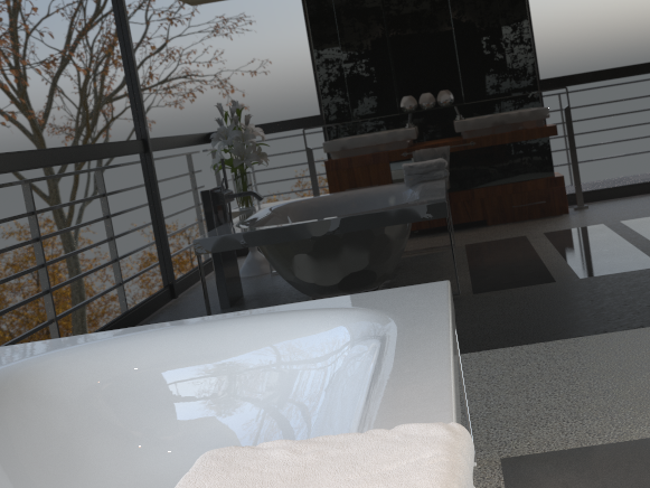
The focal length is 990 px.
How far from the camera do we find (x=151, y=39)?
3.89 metres

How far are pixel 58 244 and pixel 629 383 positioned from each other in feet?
7.45

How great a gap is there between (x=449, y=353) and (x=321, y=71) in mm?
2140

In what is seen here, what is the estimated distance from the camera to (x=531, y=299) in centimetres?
386

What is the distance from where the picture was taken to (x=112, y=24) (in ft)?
12.8

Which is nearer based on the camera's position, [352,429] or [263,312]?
[352,429]

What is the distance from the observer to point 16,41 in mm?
3961

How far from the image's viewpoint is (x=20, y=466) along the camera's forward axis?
7.91ft

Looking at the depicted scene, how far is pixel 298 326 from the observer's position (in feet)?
8.43

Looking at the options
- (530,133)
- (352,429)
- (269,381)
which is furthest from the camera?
(530,133)

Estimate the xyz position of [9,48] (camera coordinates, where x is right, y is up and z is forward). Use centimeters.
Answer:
(-123, 77, 397)

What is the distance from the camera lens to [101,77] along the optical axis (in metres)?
3.94

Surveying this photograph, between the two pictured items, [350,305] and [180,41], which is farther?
[180,41]

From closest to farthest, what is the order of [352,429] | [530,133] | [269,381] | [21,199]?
[352,429] → [269,381] → [530,133] → [21,199]

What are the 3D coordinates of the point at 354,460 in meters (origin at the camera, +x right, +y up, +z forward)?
(0.03, -0.22, 1.01)

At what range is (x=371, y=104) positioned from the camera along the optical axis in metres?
3.83

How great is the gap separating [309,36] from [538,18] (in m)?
0.88

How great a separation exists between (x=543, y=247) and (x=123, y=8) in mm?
1878

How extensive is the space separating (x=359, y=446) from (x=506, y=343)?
9.59ft

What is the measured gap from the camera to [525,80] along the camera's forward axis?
12.3 feet

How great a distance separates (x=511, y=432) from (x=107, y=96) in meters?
2.08

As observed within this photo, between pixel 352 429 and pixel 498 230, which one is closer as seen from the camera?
pixel 352 429

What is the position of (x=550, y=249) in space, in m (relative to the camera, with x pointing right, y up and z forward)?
(0.88, -0.02, 3.82)
